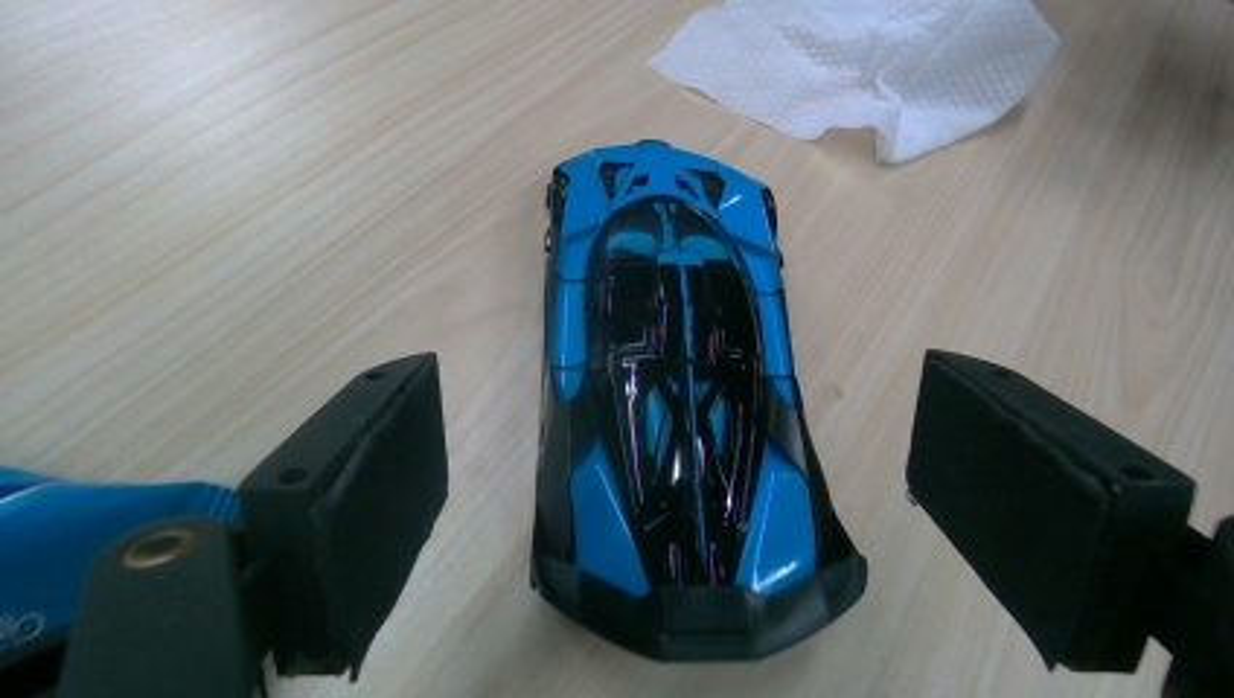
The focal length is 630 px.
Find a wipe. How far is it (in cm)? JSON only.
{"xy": [874, 68], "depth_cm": 24.1}
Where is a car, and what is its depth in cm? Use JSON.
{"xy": [673, 394], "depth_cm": 14.3}
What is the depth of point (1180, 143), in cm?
26.9
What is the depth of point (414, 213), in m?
0.197
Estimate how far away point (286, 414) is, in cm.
16.1
